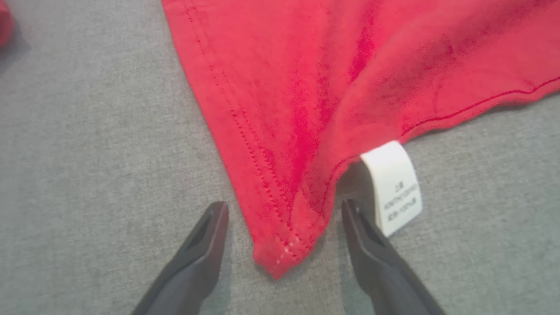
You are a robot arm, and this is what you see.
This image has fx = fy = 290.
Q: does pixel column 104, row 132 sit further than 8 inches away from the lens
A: no
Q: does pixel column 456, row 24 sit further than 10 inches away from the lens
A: no
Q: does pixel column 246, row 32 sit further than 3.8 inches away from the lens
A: yes
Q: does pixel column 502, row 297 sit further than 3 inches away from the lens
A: yes
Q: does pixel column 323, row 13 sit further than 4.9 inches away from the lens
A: yes
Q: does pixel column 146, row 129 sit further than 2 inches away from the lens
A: yes
